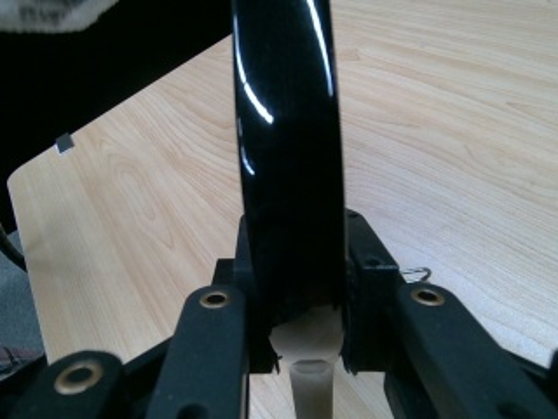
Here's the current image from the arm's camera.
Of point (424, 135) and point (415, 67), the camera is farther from point (415, 67).
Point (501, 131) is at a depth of 31 cm.
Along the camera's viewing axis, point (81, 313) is 31 cm out.
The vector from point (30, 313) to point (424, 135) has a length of 135 cm.
